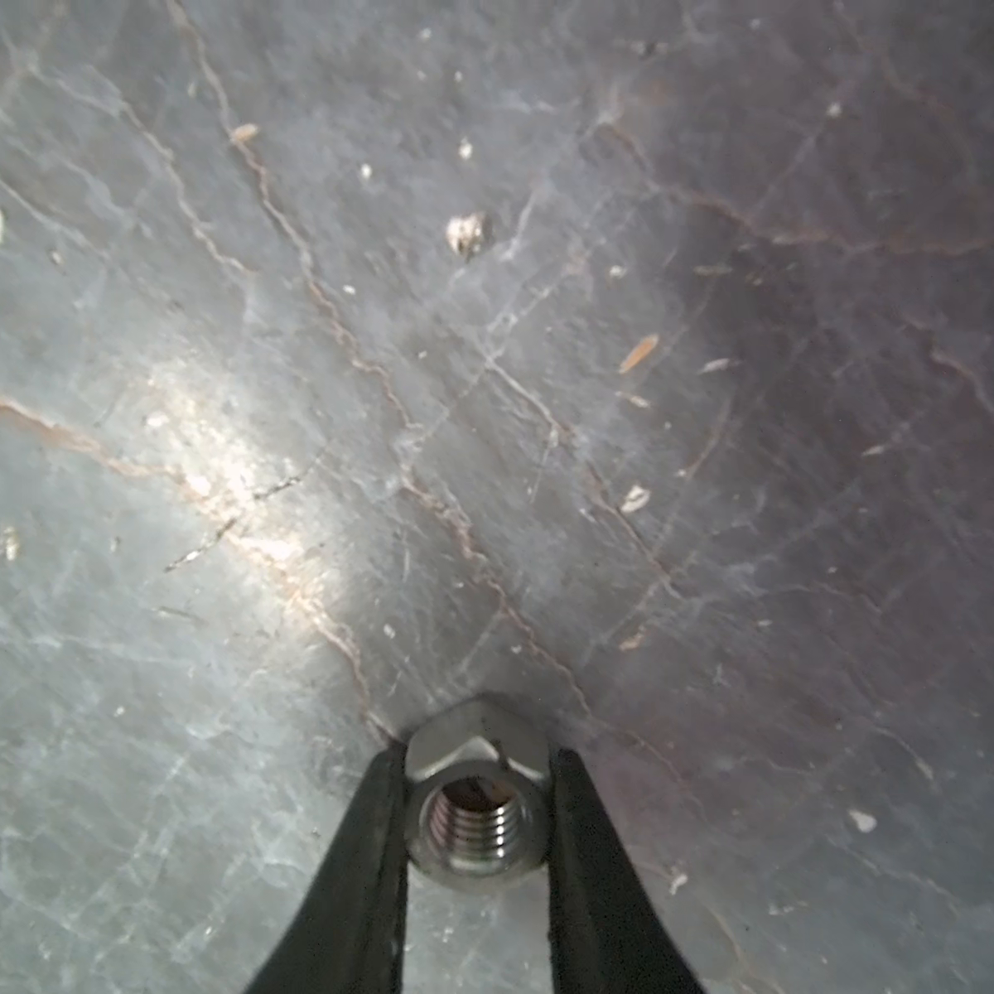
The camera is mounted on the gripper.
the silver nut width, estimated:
0.8 inches.
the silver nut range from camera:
3.3 inches.
